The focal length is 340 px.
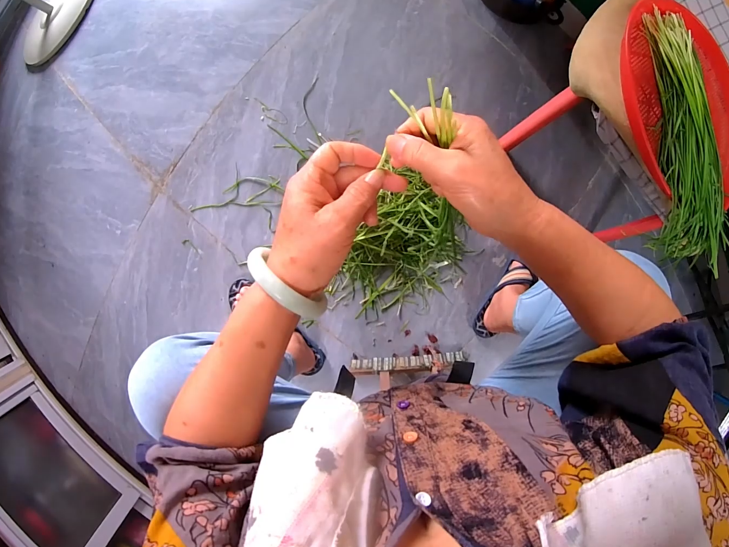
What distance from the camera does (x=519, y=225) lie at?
22.7 centimetres

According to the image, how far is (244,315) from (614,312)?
0.301 meters

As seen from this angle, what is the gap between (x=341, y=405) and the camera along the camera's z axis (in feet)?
0.737

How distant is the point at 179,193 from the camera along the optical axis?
675 millimetres

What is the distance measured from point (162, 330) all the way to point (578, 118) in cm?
116.9

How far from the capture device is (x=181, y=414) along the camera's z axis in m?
0.236

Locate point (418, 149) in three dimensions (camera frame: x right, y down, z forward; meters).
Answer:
(0.040, -0.090, 0.231)

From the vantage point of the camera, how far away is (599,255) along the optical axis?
22.1cm

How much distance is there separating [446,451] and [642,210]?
0.927 meters

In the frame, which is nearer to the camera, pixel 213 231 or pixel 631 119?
pixel 631 119

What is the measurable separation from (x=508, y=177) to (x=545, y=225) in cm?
4.6

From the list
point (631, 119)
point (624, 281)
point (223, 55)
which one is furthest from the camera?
point (223, 55)

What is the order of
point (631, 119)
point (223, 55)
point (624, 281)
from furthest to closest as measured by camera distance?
1. point (223, 55)
2. point (631, 119)
3. point (624, 281)

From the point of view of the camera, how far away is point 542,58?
0.600 metres

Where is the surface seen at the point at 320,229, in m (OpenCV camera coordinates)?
(-0.031, -0.031, 0.234)

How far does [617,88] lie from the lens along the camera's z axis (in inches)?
12.03

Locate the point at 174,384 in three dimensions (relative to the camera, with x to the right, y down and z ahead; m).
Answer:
(-0.189, 0.114, 0.283)

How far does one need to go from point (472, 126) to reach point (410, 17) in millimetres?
597

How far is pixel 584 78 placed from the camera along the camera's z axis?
1.122ft

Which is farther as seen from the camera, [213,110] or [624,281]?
[213,110]

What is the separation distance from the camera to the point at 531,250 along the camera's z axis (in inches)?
9.41

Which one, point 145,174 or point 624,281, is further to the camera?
point 145,174

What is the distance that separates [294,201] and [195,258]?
1.880 feet
